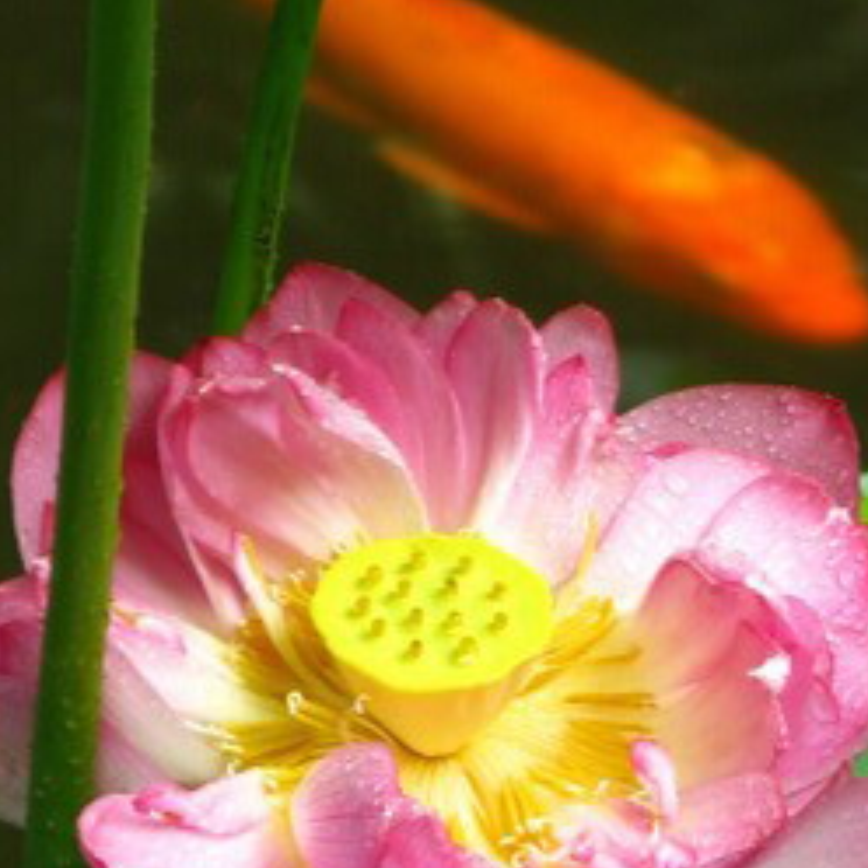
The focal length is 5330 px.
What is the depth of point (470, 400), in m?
0.899
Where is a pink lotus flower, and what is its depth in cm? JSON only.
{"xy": [474, 677], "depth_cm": 87.0}
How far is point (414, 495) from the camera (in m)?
0.891
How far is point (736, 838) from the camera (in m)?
0.841
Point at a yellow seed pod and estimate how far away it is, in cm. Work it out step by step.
Location: (432, 631)
Edges: (320, 635), (551, 624)
Size in pixels = √((551 − 320)² + (635 − 624)²) = 231 px
Real size ≈ 3.8 cm
Distance from the camera = focal length × real size / size in pixels = 5330 × 3.8 / 231 = 87.7 cm
